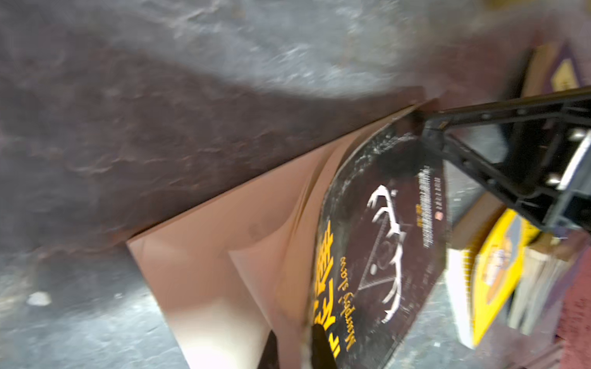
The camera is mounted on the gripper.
Pixel (x=580, y=123) has a depth from the camera of 11.8 centimetres.
Pixel (x=576, y=36) appears at a camera distance of 36.2 centimetres.
The distance from the camera to pixel (x=108, y=334) is 11.8 centimetres.
Checking pixel (x=206, y=118) against pixel (x=322, y=18), the farther from the camera turns out to be pixel (x=322, y=18).
In camera coordinates, pixel (x=205, y=182) has a depth of 13.3 centimetres.
Pixel (x=106, y=202) sits 11.2 centimetres from the camera.
